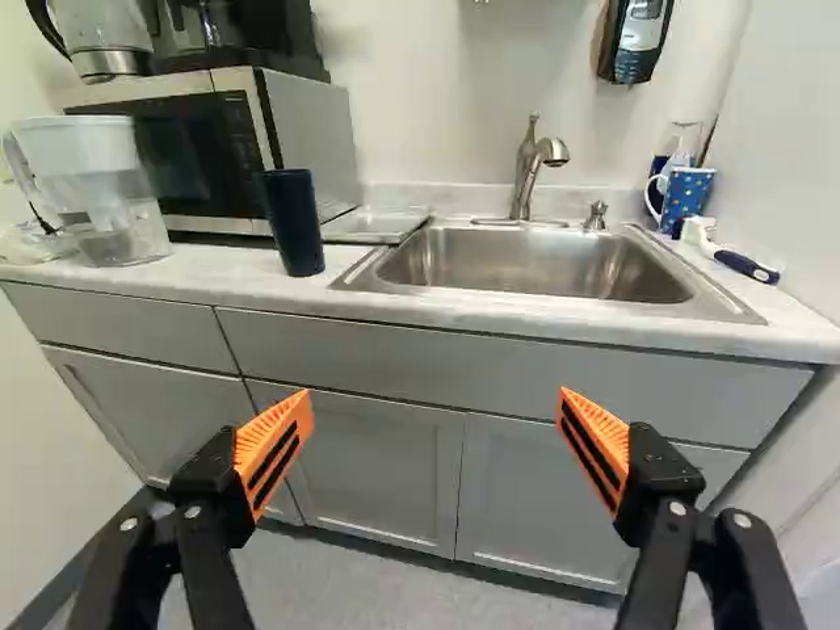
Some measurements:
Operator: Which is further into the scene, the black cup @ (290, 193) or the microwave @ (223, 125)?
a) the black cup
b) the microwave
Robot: b
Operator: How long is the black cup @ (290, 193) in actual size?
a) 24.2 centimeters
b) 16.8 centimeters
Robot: b
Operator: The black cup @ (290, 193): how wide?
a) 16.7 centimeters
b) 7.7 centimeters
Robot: b
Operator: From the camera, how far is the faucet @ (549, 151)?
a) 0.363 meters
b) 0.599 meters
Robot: b
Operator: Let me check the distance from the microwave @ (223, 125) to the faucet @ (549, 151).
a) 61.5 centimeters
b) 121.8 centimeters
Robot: a
